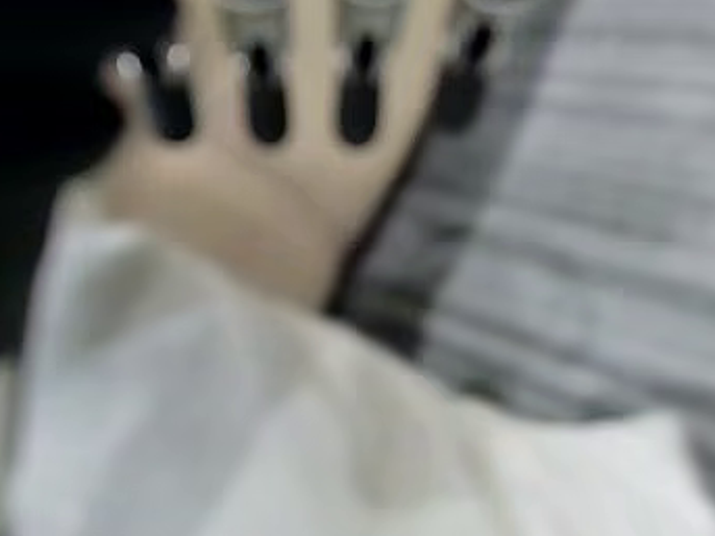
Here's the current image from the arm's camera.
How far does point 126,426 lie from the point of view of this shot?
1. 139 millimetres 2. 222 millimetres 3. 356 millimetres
1
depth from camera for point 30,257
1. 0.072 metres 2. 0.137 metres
1
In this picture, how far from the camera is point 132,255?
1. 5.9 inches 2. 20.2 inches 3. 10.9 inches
1
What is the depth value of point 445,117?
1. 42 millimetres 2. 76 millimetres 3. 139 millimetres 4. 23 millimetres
3
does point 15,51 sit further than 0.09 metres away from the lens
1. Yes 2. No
2
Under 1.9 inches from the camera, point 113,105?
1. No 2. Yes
1
